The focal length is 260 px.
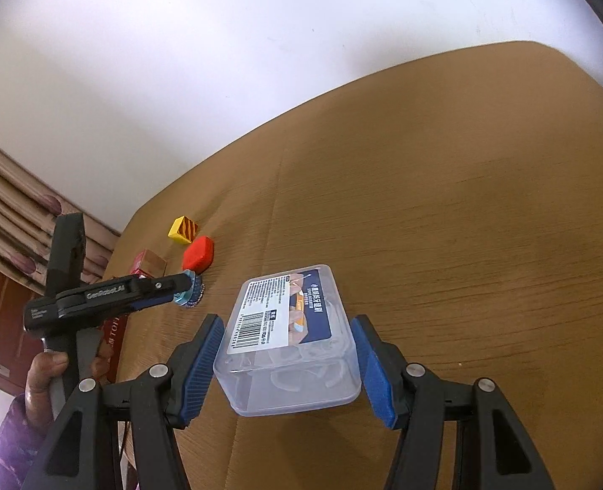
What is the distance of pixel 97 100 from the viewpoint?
397mm

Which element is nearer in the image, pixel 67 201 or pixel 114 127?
pixel 114 127

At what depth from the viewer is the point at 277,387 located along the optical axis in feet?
0.296

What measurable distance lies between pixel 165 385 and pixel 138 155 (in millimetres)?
696

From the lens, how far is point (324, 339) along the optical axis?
0.098m

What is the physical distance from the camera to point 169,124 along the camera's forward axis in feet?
1.575

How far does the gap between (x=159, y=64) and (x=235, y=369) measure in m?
0.517

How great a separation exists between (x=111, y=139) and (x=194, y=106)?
300 millimetres

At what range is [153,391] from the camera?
5.8cm

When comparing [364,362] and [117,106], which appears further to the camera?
[117,106]

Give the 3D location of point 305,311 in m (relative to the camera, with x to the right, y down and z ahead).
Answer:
(0.002, 0.031, 0.117)

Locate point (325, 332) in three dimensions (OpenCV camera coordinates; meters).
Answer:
(0.010, 0.036, 0.102)

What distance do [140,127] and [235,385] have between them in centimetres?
63.1

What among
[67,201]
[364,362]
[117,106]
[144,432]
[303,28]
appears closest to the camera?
[144,432]

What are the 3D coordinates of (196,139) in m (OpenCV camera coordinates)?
(-0.233, -0.240, 0.515)

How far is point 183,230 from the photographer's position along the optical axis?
0.357 metres

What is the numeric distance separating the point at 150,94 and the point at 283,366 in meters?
0.568

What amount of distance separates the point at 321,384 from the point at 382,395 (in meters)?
0.030

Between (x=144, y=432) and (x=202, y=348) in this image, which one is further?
(x=202, y=348)

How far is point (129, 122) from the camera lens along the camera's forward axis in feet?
1.546

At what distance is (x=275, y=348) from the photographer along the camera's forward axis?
0.319ft

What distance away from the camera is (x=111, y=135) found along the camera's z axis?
1.647 feet

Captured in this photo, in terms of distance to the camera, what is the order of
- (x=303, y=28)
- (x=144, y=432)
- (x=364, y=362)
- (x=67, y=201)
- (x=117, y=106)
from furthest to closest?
1. (x=67, y=201)
2. (x=117, y=106)
3. (x=303, y=28)
4. (x=364, y=362)
5. (x=144, y=432)
